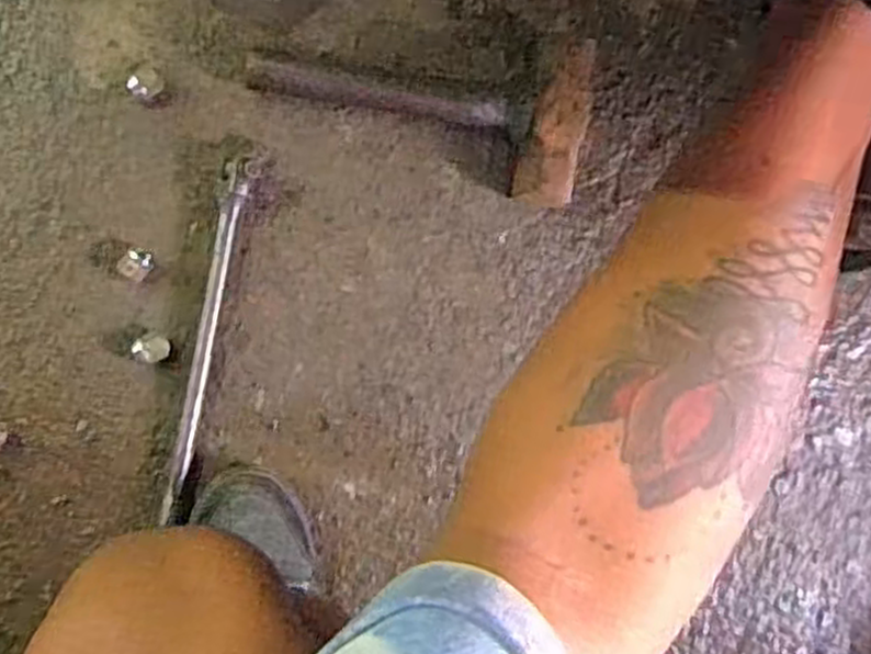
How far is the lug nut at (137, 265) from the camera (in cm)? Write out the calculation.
Edges: (121, 256), (151, 272)
Actual size across the line of sight ≈ 2.5 cm
Size in pixels = √((151 - 121)² + (272 - 256)²) = 34 px
Focal length ≈ 880 px
Depth = focal length · actual size / size in pixels = 880 · 2.5 / 34 = 64.7 cm
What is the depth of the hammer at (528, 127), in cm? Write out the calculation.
Edges: (246, 79), (596, 60)
Actual size across the line of sight ≈ 26.4 cm
Size in pixels = √((596 - 246)² + (79 - 60)²) = 351 px
Depth = focal length · actual size / size in pixels = 880 · 26.4 / 351 = 66.2 cm
